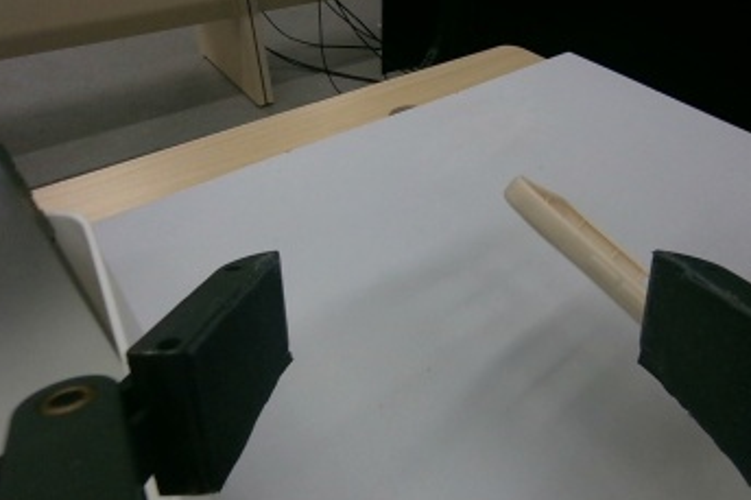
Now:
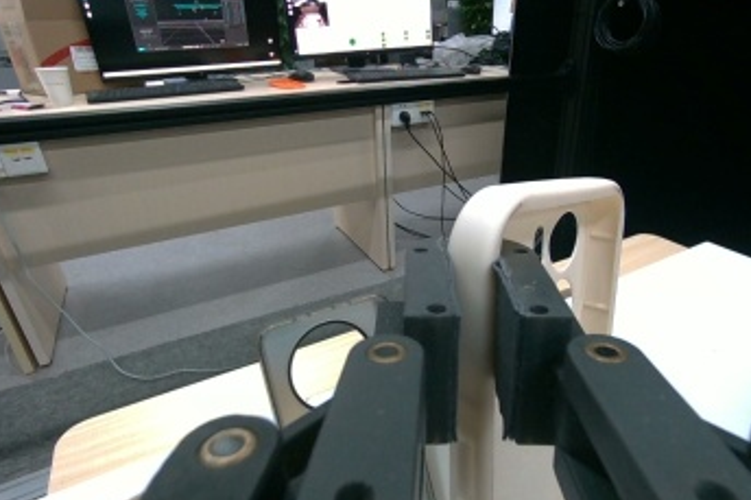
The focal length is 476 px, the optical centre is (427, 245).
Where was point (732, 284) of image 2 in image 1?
[580, 96]
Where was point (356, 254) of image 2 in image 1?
[229, 88]
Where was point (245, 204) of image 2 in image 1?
[58, 20]
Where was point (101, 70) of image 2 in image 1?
out of view
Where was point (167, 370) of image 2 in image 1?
hidden
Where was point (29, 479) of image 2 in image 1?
out of view
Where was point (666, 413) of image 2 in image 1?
on the gripper
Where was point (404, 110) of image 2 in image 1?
out of view
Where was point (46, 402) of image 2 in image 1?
out of view
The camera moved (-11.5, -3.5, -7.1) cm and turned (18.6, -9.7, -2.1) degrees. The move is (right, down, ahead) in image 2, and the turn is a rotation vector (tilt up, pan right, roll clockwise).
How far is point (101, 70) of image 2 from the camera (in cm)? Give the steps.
Same point in image 1: out of view, so can't triangulate
Depth ≈ 154.1 cm
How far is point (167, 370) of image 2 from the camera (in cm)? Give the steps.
Same point in image 1: hidden, so can't triangulate
Depth ≈ 145.3 cm
